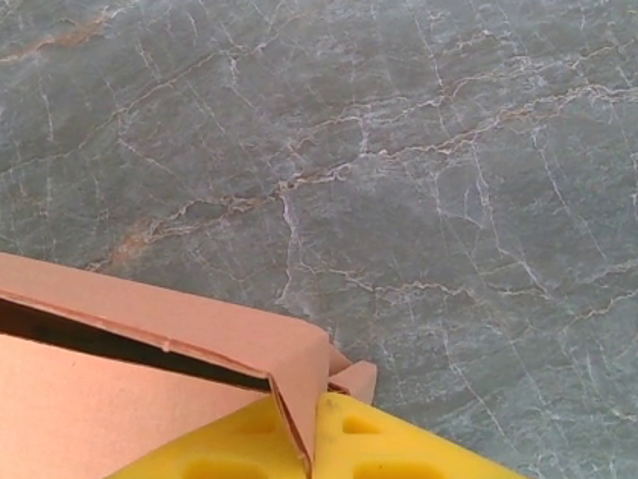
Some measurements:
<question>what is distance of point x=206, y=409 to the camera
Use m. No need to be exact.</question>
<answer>Around 0.10 meters.</answer>
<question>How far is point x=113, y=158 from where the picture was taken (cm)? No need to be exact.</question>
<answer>Estimated at 23 centimeters.</answer>
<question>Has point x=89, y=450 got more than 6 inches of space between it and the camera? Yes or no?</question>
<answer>no</answer>
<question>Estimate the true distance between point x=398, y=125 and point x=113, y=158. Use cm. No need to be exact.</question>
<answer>approx 11 centimeters</answer>
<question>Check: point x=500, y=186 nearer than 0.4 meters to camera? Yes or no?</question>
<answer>yes</answer>
